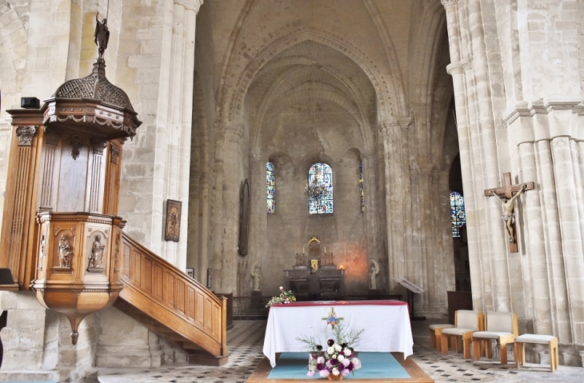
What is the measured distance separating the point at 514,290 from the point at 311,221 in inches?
698

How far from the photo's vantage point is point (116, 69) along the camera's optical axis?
8.63m

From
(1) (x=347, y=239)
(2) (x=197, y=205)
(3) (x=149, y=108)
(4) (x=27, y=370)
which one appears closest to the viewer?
(4) (x=27, y=370)

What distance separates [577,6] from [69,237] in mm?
8842

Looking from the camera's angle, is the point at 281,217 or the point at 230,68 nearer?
the point at 230,68

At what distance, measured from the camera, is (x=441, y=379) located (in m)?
6.36

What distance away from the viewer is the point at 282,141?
26219 millimetres

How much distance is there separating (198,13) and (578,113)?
39.6ft

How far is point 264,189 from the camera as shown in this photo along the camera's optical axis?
80.4 feet

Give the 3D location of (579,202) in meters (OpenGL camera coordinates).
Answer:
(4.61, -0.18, -7.68)

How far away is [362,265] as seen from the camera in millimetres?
23938

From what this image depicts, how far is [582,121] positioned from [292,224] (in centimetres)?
1848

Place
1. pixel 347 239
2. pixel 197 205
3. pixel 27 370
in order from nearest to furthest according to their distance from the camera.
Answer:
pixel 27 370 → pixel 197 205 → pixel 347 239

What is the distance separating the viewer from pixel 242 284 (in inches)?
773

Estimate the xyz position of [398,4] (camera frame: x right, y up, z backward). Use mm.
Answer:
(3799, 6659, -17016)

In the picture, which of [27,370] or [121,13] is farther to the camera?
[121,13]

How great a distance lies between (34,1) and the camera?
25.2ft

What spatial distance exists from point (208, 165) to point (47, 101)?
10.8 metres

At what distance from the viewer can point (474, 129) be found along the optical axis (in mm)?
9164

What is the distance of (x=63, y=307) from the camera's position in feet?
18.9

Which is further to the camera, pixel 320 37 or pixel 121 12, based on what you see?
pixel 320 37

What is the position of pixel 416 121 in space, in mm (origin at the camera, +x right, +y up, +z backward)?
(4559, 2580, -17531)

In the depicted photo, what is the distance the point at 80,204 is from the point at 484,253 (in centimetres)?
697
